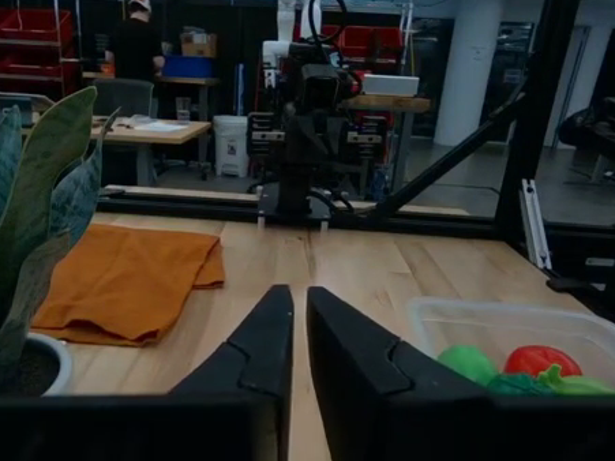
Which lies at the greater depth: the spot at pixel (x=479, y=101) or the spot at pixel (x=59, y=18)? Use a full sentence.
Given the spot at pixel (x=479, y=101) and the spot at pixel (x=59, y=18), the farther one from the lens is the spot at pixel (x=479, y=101).

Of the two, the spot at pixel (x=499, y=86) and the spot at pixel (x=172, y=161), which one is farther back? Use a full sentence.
From the camera's viewpoint, the farther of the spot at pixel (x=499, y=86) and the spot at pixel (x=172, y=161) is the spot at pixel (x=499, y=86).

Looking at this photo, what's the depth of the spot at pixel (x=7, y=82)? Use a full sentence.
The range from the camera to the spot at pixel (x=7, y=82) is 4.09 m.

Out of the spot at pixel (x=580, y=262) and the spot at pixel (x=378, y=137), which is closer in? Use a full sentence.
The nearer to the camera, of the spot at pixel (x=580, y=262) and the spot at pixel (x=378, y=137), is the spot at pixel (x=378, y=137).

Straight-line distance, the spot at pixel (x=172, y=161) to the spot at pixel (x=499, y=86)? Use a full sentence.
The spot at pixel (x=172, y=161) and the spot at pixel (x=499, y=86) sit about 3.86 m from each other.

